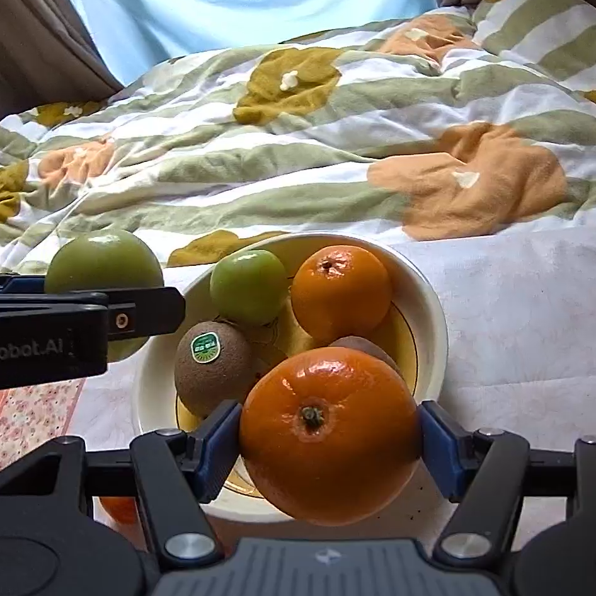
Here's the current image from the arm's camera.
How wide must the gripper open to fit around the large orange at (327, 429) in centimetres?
About 4.9 cm.
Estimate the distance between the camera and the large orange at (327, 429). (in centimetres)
About 11.5 cm.
